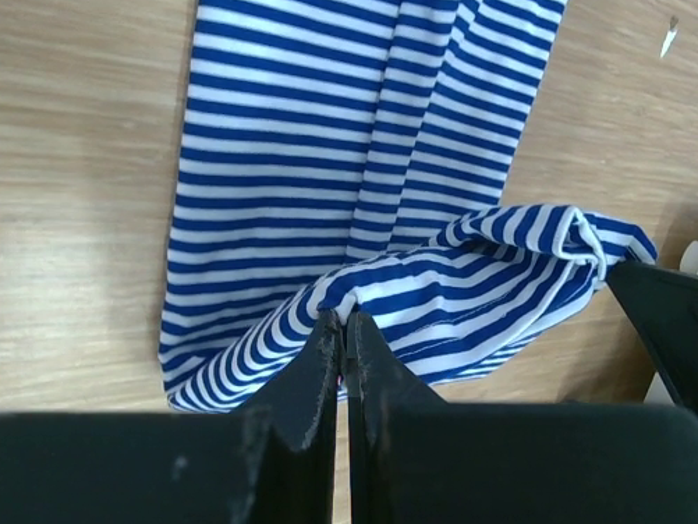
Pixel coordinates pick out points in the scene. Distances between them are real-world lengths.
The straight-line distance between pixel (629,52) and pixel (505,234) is 0.231 metres.
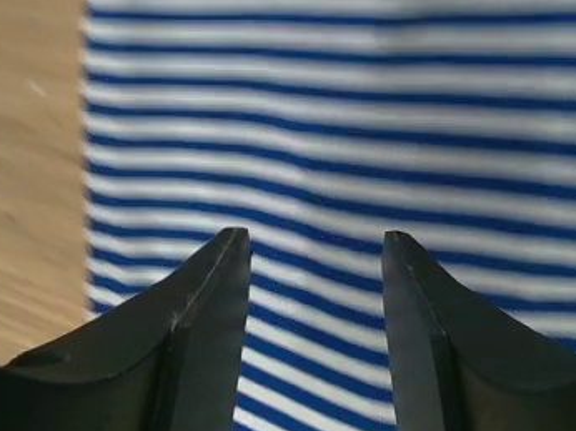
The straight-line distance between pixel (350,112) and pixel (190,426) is 0.117 metres.
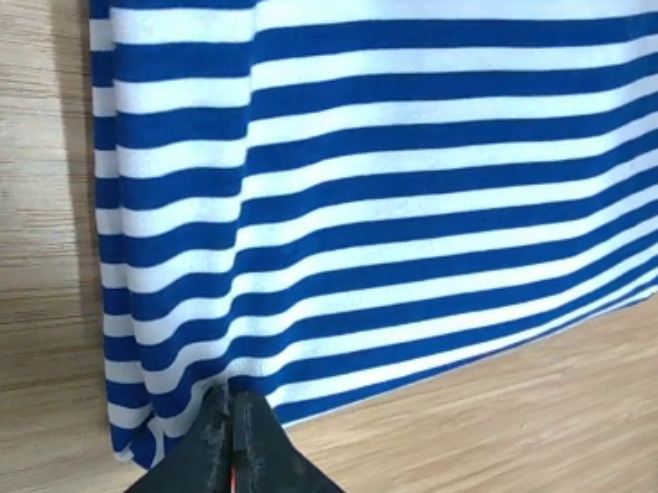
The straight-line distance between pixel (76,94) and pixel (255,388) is 0.072 metres.
